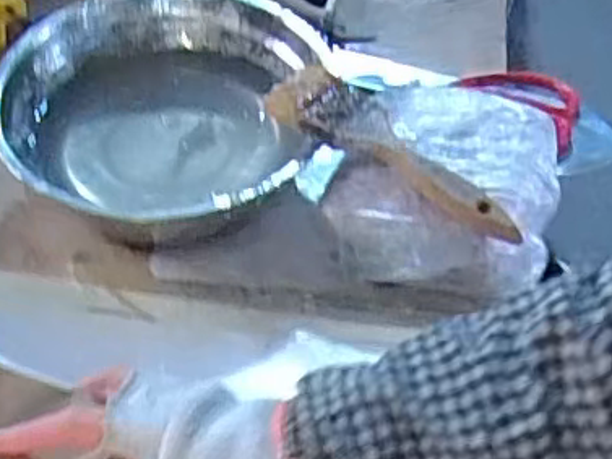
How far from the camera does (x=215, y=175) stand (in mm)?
623

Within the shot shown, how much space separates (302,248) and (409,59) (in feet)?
0.929

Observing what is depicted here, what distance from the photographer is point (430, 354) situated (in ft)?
1.330

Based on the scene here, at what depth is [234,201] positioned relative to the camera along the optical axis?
54.5 centimetres

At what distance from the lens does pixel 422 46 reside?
0.823 m

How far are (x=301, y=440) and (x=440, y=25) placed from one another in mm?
552

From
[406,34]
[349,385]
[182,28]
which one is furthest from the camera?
[406,34]

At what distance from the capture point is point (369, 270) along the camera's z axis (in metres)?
0.557

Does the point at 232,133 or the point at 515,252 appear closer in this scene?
the point at 515,252

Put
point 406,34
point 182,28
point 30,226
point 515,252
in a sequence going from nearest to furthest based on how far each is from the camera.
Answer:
point 515,252 → point 30,226 → point 182,28 → point 406,34

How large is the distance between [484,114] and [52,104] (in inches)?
11.95

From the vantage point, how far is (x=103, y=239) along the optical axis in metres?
0.609

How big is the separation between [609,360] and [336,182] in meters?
0.244

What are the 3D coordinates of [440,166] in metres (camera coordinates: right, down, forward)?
(0.081, -0.038, 0.562)

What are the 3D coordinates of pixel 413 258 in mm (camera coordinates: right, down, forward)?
(62, 17, 546)

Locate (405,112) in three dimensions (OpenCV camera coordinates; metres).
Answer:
(0.064, -0.077, 0.606)

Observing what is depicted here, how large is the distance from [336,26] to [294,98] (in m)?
0.254

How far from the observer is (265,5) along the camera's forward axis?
0.693m

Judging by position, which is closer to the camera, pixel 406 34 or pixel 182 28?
pixel 182 28

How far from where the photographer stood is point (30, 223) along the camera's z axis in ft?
2.052

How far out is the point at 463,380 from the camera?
1.275 ft

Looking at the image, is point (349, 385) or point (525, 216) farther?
point (525, 216)

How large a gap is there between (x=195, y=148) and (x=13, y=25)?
0.291 m
